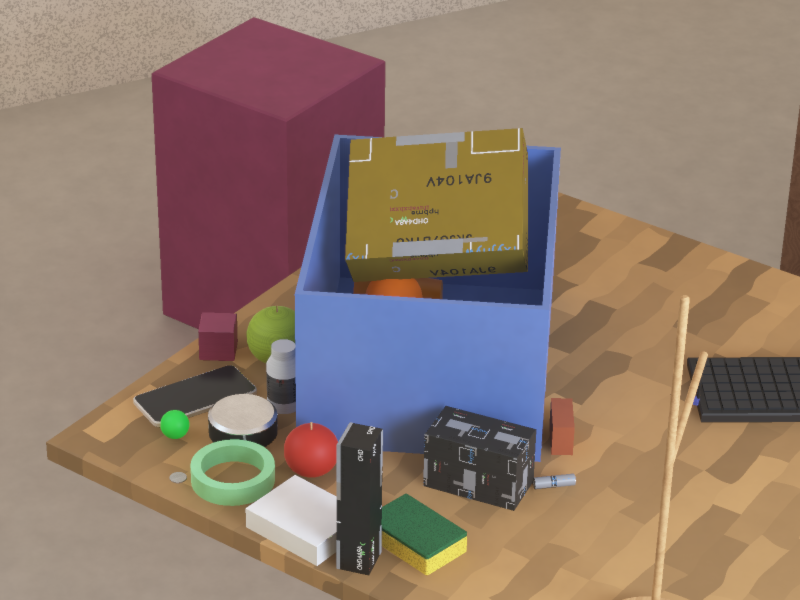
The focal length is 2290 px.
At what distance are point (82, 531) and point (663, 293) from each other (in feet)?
4.552

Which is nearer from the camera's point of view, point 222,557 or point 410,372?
point 410,372

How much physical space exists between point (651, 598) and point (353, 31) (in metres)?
3.495

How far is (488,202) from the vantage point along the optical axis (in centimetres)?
282.3

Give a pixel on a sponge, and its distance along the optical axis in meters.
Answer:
[420,535], 2.616 meters

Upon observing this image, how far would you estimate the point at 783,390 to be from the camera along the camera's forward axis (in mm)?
2898

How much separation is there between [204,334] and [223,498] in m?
0.311

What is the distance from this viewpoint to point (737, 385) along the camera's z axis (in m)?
2.906

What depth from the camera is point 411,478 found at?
2.757 metres

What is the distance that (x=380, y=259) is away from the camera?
2.814m

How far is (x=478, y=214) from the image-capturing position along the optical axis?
2.817m

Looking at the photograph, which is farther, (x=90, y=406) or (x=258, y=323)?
(x=90, y=406)

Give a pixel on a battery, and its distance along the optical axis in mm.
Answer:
(554,481), 2738 mm

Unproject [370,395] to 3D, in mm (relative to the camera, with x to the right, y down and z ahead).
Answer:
(-36, 115, 2761)

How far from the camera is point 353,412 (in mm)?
2777

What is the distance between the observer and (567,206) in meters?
3.319

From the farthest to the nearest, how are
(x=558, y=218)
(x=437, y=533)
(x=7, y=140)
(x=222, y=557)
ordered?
(x=7, y=140) > (x=222, y=557) > (x=558, y=218) > (x=437, y=533)

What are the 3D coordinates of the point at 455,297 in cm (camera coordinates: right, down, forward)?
(7.5, -0.3, 310.0)

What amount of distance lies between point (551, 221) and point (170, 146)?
5.643 feet
